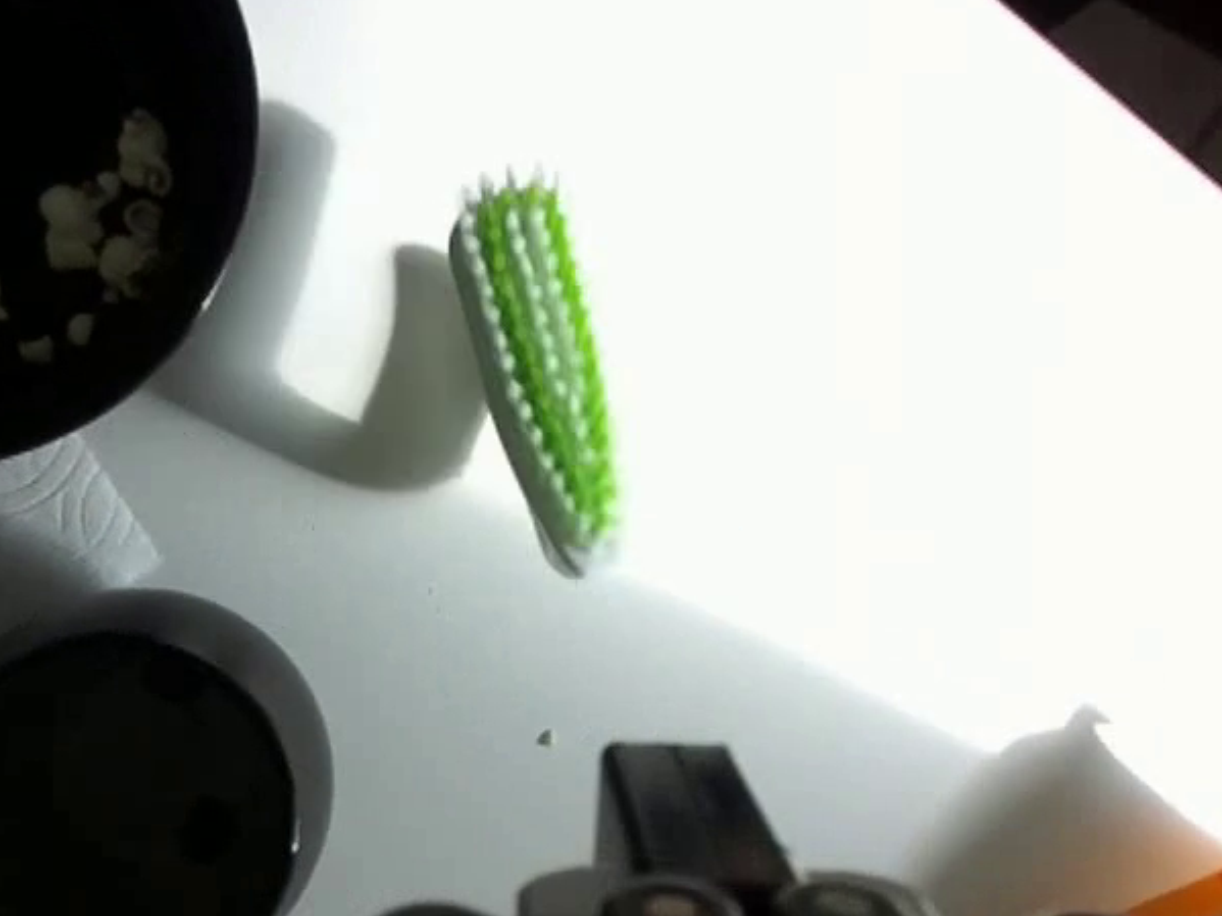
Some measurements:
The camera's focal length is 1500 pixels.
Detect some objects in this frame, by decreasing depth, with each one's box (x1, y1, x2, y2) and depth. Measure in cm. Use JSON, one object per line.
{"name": "popcorn piece", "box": [98, 235, 157, 298], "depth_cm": 42.7}
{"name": "popcorn piece", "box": [39, 186, 106, 271], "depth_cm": 42.5}
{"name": "popcorn piece", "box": [116, 110, 171, 198], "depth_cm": 42.2}
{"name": "green scrub brush", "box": [451, 175, 618, 575], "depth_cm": 40.6}

